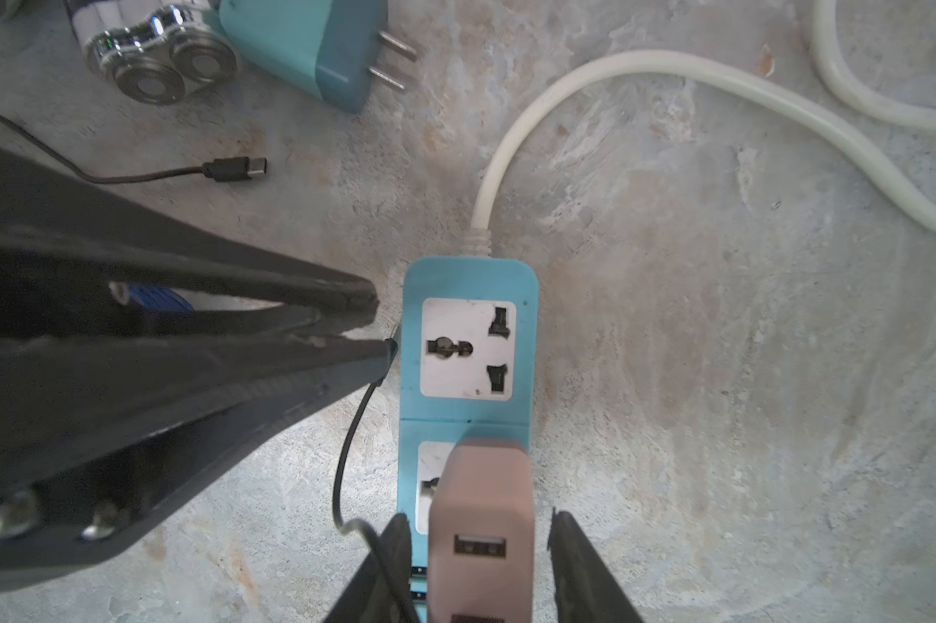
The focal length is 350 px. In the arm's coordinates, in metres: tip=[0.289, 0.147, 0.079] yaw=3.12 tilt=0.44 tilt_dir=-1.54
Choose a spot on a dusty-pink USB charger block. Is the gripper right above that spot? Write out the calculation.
Dusty-pink USB charger block: pixel (483, 494)
Going straight down, the gripper lands at: (482, 528)
Offset right in the picture ≈ 0.000 m
Offset up in the picture ≈ 0.013 m
Picture right, in the arm's axes = (cos(yaw), sin(yaw)) = (cos(3.12), sin(3.12)) = (-1.000, 0.022)
Picture up, in the arm's axes = (-sin(yaw), cos(yaw)) = (-0.022, -1.000)
Move = offset right · picture right + offset up · picture up = 0.000 · (-1.000, 0.022) + 0.013 · (-0.022, -1.000) = (0.000, -0.013) m
Target = tip + move = (0.289, 0.147) + (0.000, -0.013) = (0.289, 0.134) m
Length of the move = √(0.000² + (-0.013)²) = 0.013 m
Lined up (within 0.02 m)? 0.013 < 0.02, so yes
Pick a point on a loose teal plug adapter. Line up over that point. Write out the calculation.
Loose teal plug adapter: pixel (313, 40)
Going straight down, the gripper lands at: (482, 528)
Offset right in the picture ≈ -0.061 m
Offset up in the picture ≈ 0.143 m
Picture right, in the arm's axes = (cos(yaw), sin(yaw)) = (cos(3.12), sin(3.12)) = (-1.000, 0.022)
Picture up, in the arm's axes = (-sin(yaw), cos(yaw)) = (-0.022, -1.000)
Move = offset right · picture right + offset up · picture up = -0.061 · (-1.000, 0.022) + 0.143 · (-0.022, -1.000) = (0.058, -0.144) m
Target = tip + move = (0.289, 0.147) + (0.058, -0.144) = (0.347, 0.003) m
Length of the move = √(0.058² + (-0.144)²) = 0.155 m
Already lined up (within 0.02 m)? 0.155 ≥ 0.02, so no
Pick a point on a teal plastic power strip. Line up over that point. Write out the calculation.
Teal plastic power strip: pixel (468, 281)
Going straight down, the gripper lands at: (482, 528)
Offset right in the picture ≈ -0.006 m
Offset up in the picture ≈ 0.064 m
Picture right, in the arm's axes = (cos(yaw), sin(yaw)) = (cos(3.12), sin(3.12)) = (-1.000, 0.022)
Picture up, in the arm's axes = (-sin(yaw), cos(yaw)) = (-0.022, -1.000)
Move = offset right · picture right + offset up · picture up = -0.006 · (-1.000, 0.022) + 0.064 · (-0.022, -1.000) = (0.005, -0.064) m
Target = tip + move = (0.289, 0.147) + (0.005, -0.064) = (0.294, 0.083) m
Length of the move = √(0.005² + (-0.064)²) = 0.064 m
Already lined up (within 0.02 m)? 0.064 ≥ 0.02, so no
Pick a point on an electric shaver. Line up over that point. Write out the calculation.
Electric shaver: pixel (148, 68)
Going straight down, the gripper lands at: (482, 528)
Offset right in the picture ≈ -0.124 m
Offset up in the picture ≈ 0.137 m
Picture right, in the arm's axes = (cos(yaw), sin(yaw)) = (cos(3.12), sin(3.12)) = (-1.000, 0.022)
Picture up, in the arm's axes = (-sin(yaw), cos(yaw)) = (-0.022, -1.000)
Move = offset right · picture right + offset up · picture up = -0.124 · (-1.000, 0.022) + 0.137 · (-0.022, -1.000) = (0.121, -0.140) m
Target = tip + move = (0.289, 0.147) + (0.121, -0.140) = (0.410, 0.007) m
Length of the move = √(0.121² + (-0.140)²) = 0.185 m
Already lined up (within 0.02 m)? 0.185 ≥ 0.02, so no
